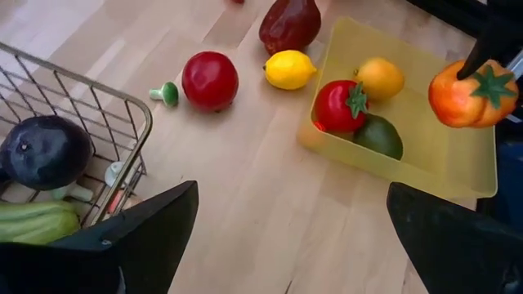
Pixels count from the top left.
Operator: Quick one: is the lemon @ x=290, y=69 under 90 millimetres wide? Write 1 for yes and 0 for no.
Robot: 1
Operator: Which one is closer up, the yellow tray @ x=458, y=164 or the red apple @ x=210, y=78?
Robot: red apple
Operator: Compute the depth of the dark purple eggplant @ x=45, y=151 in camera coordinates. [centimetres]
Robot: 22.4
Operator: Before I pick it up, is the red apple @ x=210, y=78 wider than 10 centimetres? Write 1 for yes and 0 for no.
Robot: 0
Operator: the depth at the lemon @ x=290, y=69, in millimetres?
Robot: 345
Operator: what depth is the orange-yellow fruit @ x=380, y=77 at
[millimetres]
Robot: 366
